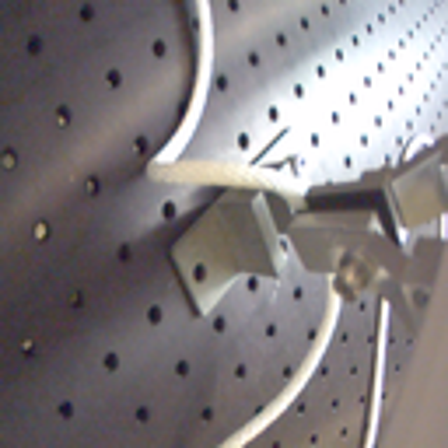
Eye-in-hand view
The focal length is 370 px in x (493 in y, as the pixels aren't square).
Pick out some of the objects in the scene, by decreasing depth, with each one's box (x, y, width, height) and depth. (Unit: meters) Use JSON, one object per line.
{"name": "metal bracket", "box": [172, 192, 115, 123], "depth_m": 0.164}
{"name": "white rope", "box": [150, 0, 64, 164], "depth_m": 0.157}
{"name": "white rope", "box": [147, 161, 157, 49], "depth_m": 0.134}

